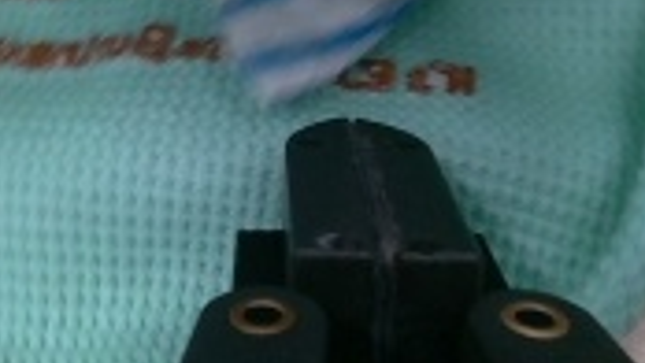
range to pixel x=265, y=212 = 9.3 centimetres
range to pixel x=587, y=272 = 9.2 centimetres
range to pixel x=365, y=112 = 9.8 centimetres
